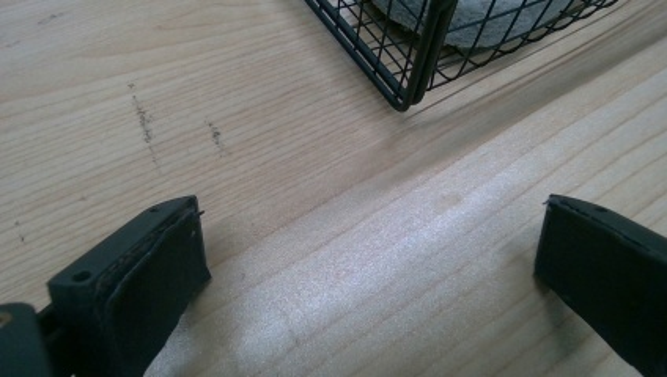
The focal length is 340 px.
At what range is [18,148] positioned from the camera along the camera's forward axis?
0.387 ft

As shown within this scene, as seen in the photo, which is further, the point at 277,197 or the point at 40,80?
the point at 40,80

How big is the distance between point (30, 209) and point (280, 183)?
0.080 metres

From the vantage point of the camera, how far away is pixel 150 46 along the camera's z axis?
14.0 cm

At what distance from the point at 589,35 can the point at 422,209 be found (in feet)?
0.360

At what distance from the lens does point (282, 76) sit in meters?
0.132

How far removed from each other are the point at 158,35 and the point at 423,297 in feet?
0.476

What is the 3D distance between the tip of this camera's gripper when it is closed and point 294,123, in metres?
0.040

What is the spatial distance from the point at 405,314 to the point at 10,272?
0.114 m

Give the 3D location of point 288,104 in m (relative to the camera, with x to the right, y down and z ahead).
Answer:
(-0.017, -0.031, 0.126)

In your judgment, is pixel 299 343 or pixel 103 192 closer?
pixel 299 343

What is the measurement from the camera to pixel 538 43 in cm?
13.8

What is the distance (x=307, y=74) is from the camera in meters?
0.132

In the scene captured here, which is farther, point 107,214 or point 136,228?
point 107,214

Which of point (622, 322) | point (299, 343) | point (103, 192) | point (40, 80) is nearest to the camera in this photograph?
point (622, 322)

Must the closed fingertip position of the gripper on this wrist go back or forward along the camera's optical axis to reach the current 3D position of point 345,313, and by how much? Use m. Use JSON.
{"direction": "back", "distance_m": 0.021}

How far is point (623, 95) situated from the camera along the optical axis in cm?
12.6

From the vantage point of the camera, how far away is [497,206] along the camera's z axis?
0.349 ft

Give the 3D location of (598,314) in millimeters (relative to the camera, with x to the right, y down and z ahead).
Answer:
(55, 26, 71)

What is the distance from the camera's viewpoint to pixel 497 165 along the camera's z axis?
113 millimetres

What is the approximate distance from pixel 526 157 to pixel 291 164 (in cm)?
7.9

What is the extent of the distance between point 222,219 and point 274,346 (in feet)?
0.133

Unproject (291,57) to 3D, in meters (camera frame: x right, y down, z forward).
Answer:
(-0.017, -0.053, 0.136)

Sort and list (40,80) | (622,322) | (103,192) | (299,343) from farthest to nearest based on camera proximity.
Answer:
(40,80) > (103,192) > (299,343) > (622,322)

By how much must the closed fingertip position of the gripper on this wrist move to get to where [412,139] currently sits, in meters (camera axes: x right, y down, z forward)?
(0.018, -0.025, 0.005)

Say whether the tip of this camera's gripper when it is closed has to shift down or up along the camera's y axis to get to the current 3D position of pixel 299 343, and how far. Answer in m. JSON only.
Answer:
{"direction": "down", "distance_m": 0.033}

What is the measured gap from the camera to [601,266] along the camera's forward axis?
0.226 ft
